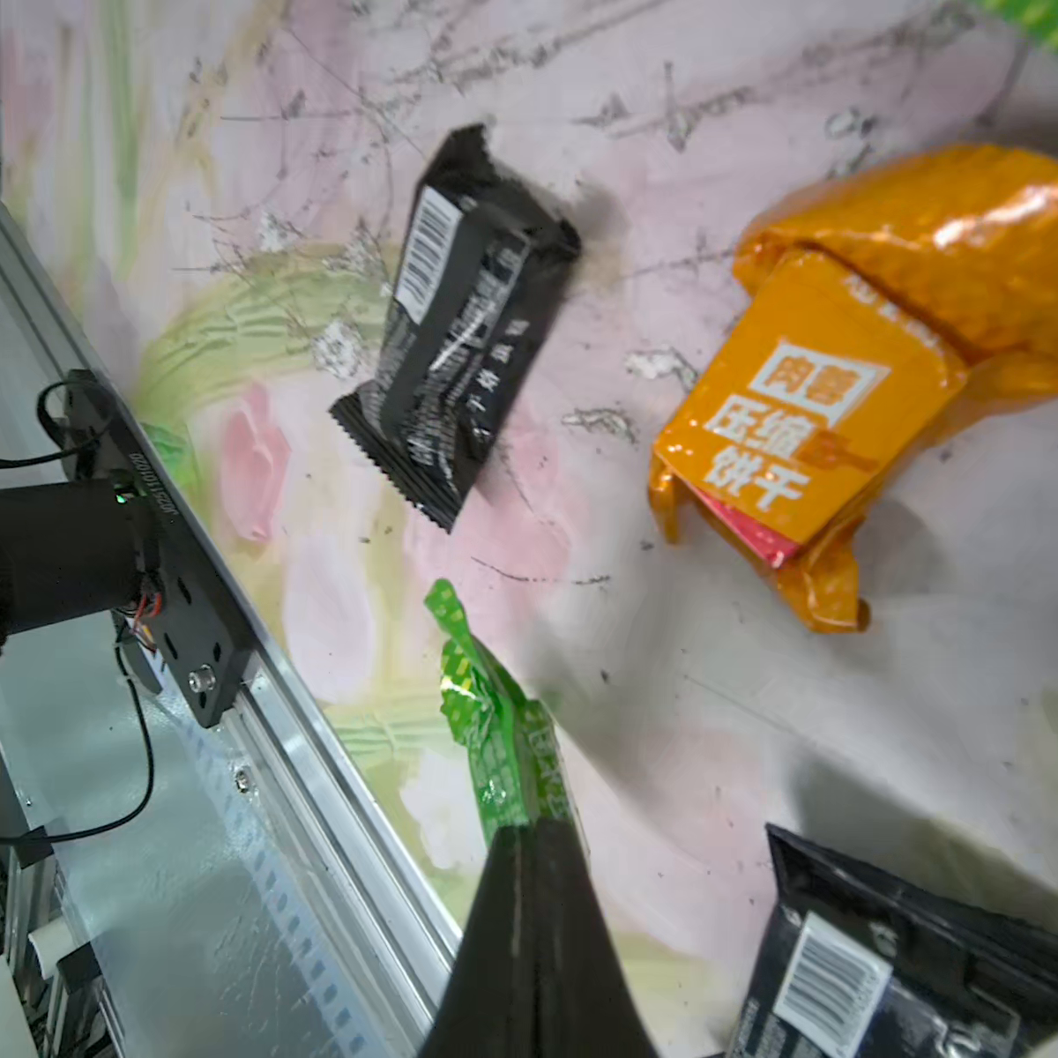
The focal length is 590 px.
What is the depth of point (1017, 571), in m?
0.099
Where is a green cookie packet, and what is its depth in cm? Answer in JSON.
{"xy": [508, 758], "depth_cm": 9.5}
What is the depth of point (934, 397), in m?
0.087
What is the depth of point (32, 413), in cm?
41.1
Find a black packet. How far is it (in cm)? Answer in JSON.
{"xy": [490, 251], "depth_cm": 13.0}
